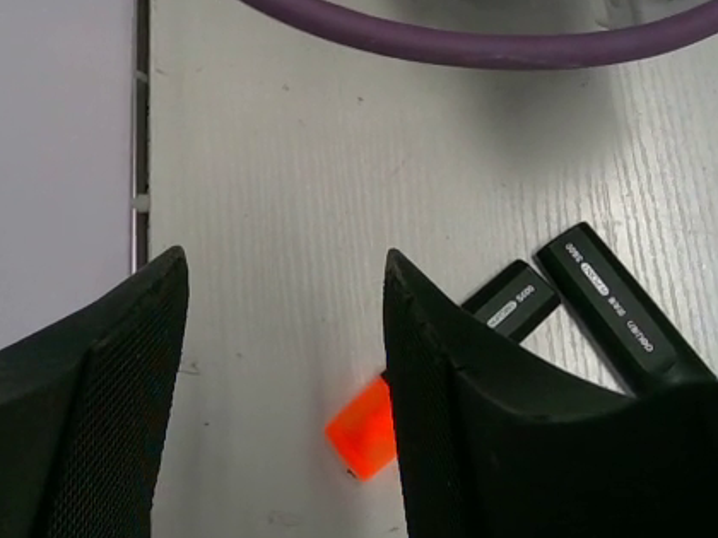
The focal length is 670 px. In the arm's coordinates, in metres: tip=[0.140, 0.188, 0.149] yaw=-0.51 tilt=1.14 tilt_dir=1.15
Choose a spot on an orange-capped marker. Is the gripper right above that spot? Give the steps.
Orange-capped marker: at (363, 429)
Spot straight below the gripper: (357, 308)
Error right in the image ≈ 0.004 m
Error up in the image ≈ -0.047 m
Image right, in the arm's axes = (cos(yaw), sin(yaw)) = (cos(-0.51), sin(-0.51)) = (0.873, -0.488)
Image up, in the arm's axes = (-sin(yaw), cos(yaw)) = (0.488, 0.873)
Move = error right * image right + error up * image up = 0.004 * (0.873, -0.488) + (-0.047) * (0.488, 0.873) = (-0.019, -0.043) m
Goal = tip + move = (0.140, 0.188) + (-0.019, -0.043) = (0.121, 0.145) m
Length of the move = sqrt((-0.019)^2 + (-0.043)^2) = 0.047 m
Lined up (within 0.02 m)? 0.047 >= 0.02, so no
